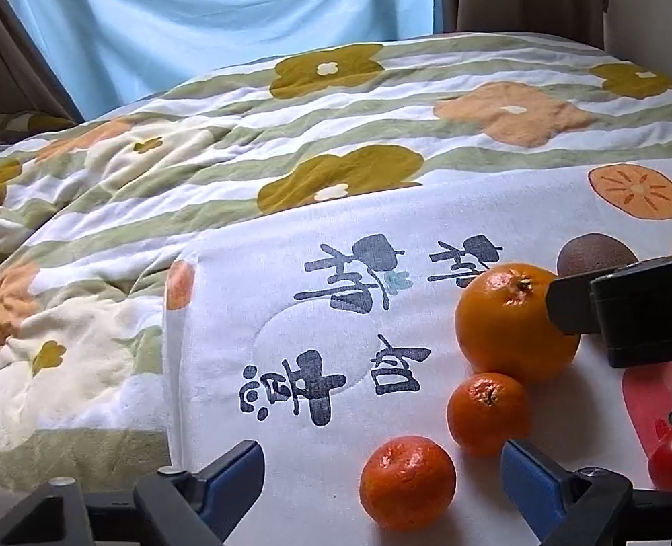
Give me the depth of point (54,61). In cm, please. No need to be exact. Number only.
130
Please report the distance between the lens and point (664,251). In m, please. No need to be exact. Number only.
0.28
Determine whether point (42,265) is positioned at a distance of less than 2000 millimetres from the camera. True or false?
True.
